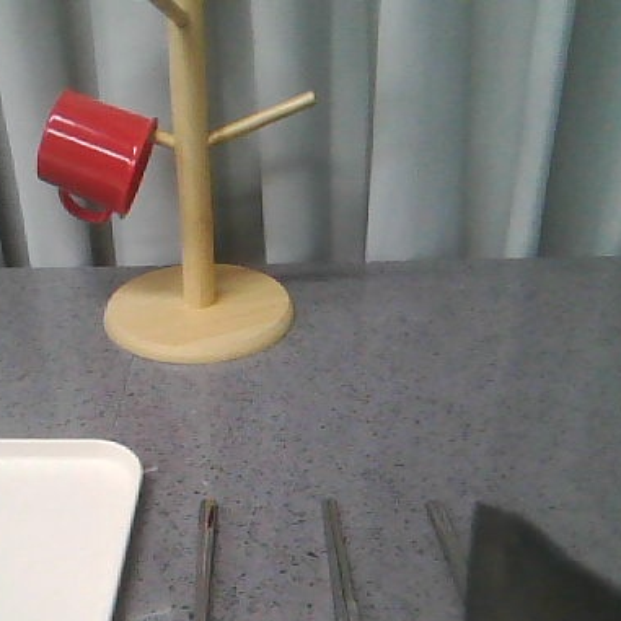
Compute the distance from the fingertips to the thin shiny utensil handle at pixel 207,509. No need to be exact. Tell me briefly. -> Distance is 33 centimeters.
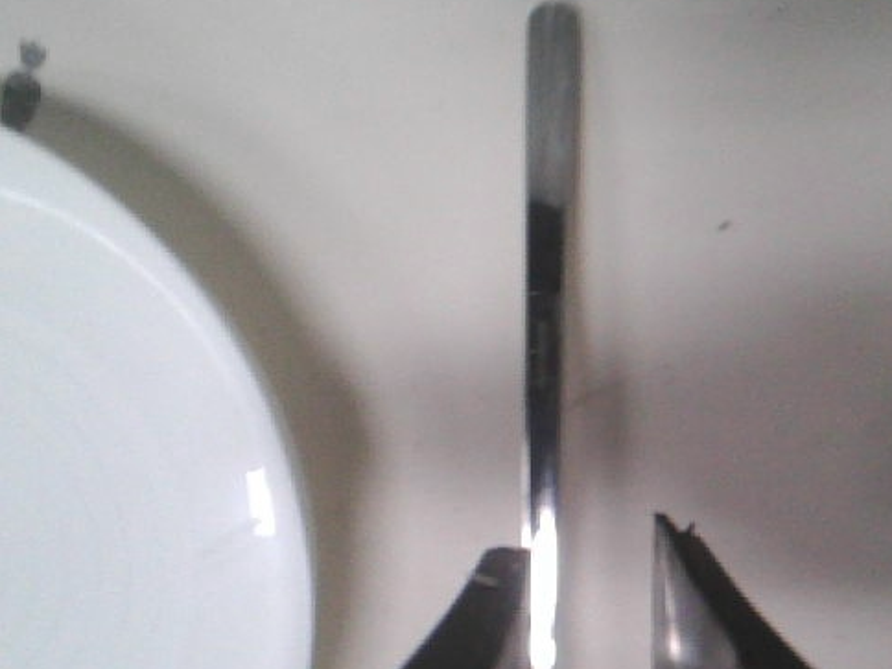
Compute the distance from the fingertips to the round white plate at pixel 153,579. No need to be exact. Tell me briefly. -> Distance is 11 centimeters.
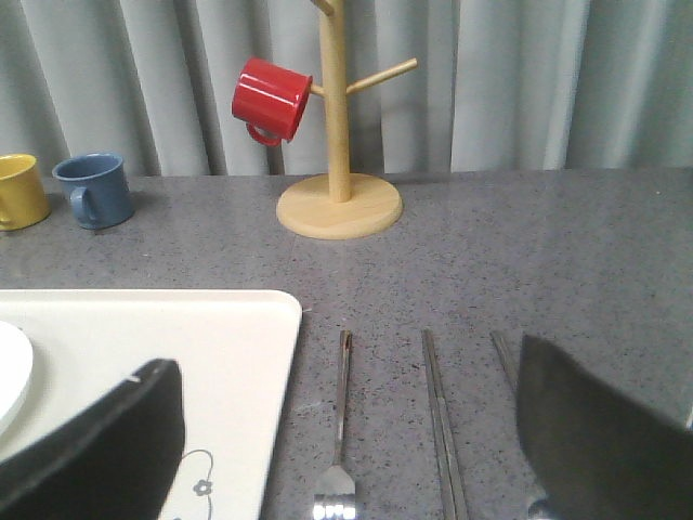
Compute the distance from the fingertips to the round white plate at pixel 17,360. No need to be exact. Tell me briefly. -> Distance is 40 centimeters.
